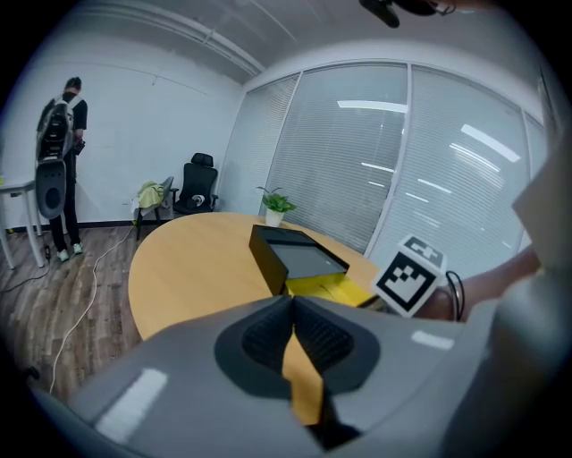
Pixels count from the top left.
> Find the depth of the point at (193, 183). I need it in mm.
1698 mm.
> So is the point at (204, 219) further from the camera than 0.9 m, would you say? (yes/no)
No.
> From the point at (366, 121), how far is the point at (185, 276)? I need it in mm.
1304 mm.
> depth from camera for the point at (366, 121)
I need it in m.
0.756 m.
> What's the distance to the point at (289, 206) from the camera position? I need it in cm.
72.7 cm.
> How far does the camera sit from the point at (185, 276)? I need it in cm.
22.6 cm.
